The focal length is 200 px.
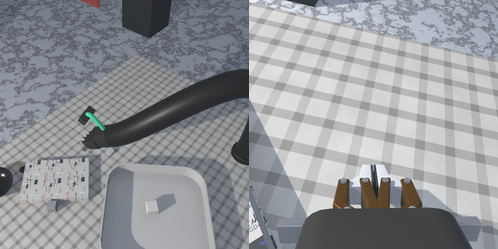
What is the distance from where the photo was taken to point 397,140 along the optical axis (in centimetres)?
19.9

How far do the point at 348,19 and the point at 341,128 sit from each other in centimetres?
140.6

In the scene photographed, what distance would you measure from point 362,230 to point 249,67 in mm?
212

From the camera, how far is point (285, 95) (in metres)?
0.203

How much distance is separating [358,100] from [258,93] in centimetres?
10.4

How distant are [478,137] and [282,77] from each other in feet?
0.725

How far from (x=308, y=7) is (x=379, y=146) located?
1532mm

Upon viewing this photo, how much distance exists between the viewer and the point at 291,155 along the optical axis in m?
0.174

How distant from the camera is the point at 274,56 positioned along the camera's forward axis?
226mm

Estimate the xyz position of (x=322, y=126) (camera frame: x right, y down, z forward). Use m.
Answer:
(-0.050, 0.002, 0.193)

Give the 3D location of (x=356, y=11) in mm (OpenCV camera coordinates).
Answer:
(-128, -822, 1444)

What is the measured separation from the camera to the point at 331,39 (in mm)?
255

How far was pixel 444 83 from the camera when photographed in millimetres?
248

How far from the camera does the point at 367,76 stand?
0.233 m

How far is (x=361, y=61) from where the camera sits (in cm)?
24.4

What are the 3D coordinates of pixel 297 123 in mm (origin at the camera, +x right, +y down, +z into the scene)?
(-74, -1, 190)

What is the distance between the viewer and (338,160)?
0.180 metres
